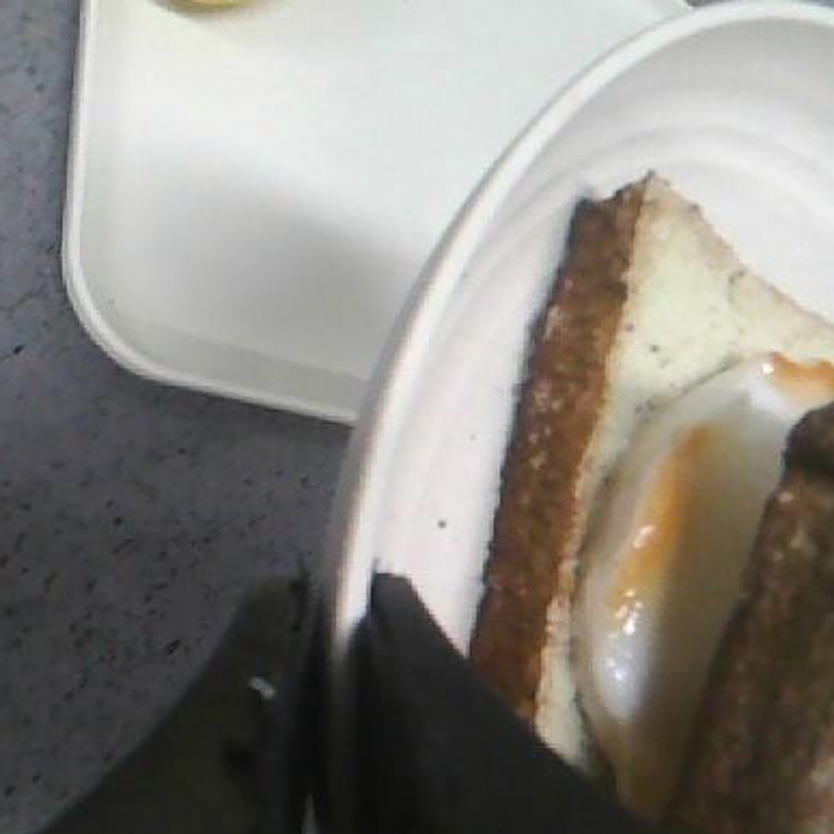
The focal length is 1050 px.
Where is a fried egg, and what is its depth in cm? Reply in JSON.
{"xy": [692, 557], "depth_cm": 13.7}
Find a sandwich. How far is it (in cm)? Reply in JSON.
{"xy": [563, 473], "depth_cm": 14.5}
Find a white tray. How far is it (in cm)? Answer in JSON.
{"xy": [285, 190], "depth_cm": 35.4}
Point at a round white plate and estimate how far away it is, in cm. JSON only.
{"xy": [800, 126], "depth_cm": 17.9}
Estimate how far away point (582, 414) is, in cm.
14.6
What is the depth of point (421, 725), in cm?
8.4
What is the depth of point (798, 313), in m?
0.165
